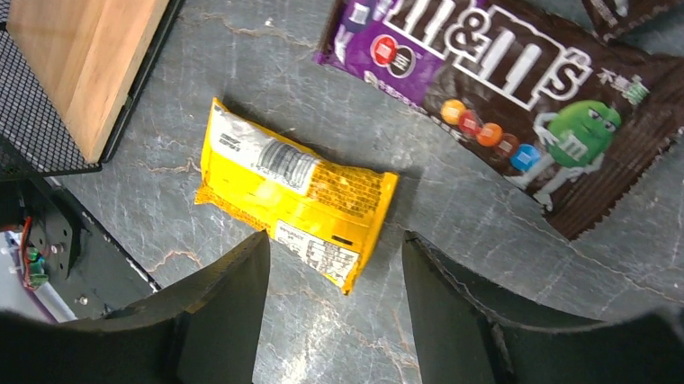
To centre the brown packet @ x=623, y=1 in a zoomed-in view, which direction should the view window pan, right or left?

right

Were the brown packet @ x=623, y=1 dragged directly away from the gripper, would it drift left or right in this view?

right

